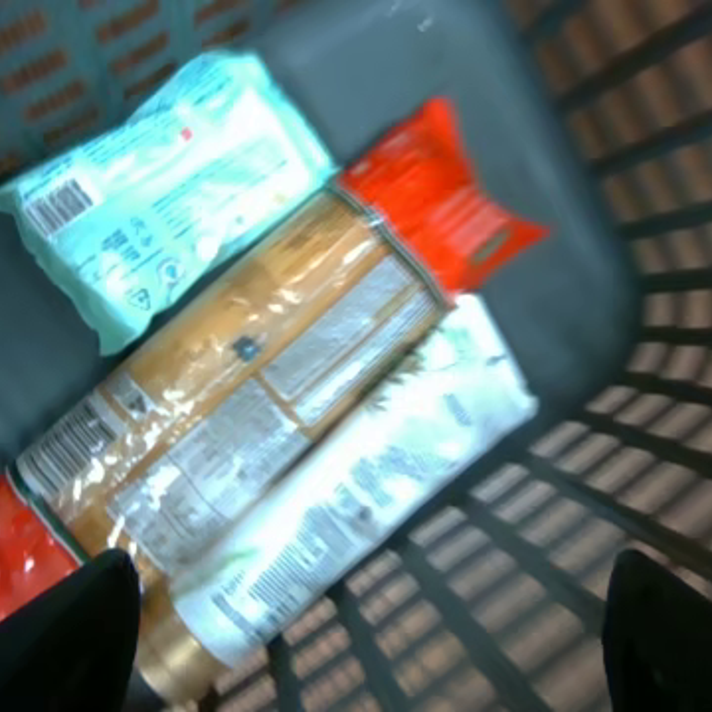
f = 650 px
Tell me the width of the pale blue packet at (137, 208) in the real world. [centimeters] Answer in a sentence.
The span of the pale blue packet at (137, 208) from edge to edge is 6.7 cm.
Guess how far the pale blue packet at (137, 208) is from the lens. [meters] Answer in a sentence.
Along the camera's viewing axis, the pale blue packet at (137, 208) is 0.265 m out.
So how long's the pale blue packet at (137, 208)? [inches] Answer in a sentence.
The longest visible dimension of the pale blue packet at (137, 208) is 4.9 in.
